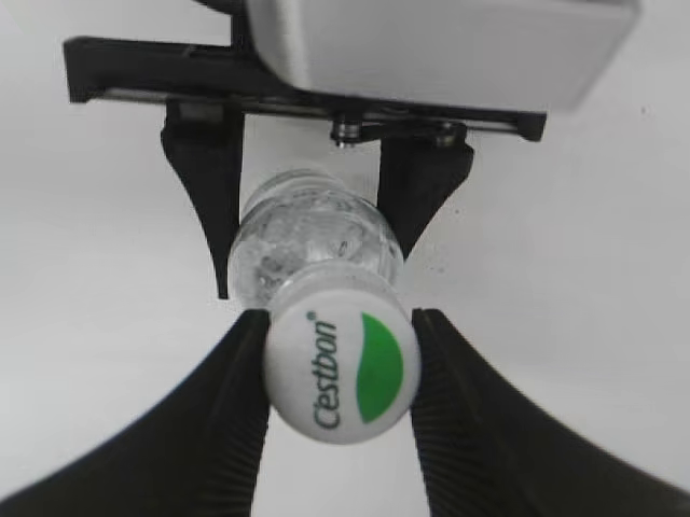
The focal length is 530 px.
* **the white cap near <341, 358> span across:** 1.1 inches
